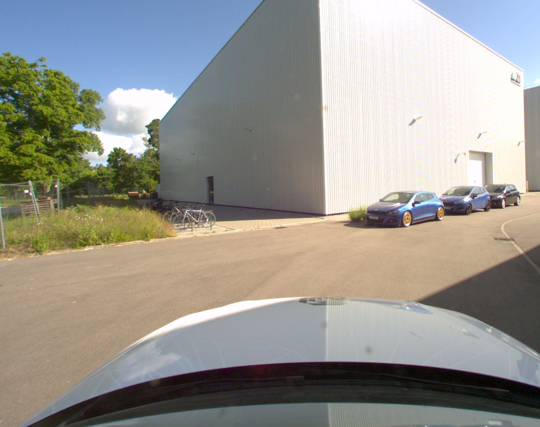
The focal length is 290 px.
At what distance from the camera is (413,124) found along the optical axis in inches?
704

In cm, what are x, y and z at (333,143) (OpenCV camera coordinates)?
(341, -365, 1466)

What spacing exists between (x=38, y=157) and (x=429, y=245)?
44381mm

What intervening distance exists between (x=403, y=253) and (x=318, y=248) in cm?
206

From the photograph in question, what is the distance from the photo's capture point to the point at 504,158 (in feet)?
83.0

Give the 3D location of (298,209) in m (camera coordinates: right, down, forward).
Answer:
(1.77, -0.24, 16.86)

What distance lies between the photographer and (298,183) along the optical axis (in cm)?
1669

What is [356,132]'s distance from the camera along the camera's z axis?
1546cm

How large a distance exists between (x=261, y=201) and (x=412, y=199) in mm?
12100

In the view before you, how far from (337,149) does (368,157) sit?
8.21 feet

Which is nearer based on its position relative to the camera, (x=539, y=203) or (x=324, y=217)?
(x=324, y=217)

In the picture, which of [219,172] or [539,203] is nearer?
[539,203]

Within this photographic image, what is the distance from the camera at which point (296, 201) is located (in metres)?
17.1

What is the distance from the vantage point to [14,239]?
9.21 m

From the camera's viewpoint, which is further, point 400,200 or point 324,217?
point 324,217

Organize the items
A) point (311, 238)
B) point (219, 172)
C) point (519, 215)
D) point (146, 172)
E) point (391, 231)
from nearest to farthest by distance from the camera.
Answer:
point (311, 238), point (391, 231), point (519, 215), point (219, 172), point (146, 172)

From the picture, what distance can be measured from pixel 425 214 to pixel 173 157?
41793mm

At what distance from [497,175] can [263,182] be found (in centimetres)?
2307

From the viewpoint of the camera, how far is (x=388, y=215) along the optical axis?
10.2 m

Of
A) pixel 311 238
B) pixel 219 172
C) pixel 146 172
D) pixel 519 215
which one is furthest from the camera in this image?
pixel 146 172

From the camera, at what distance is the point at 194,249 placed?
8301 millimetres

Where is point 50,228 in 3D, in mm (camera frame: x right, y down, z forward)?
(-6448, 391, 9926)

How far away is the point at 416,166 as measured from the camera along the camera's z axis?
18237 mm
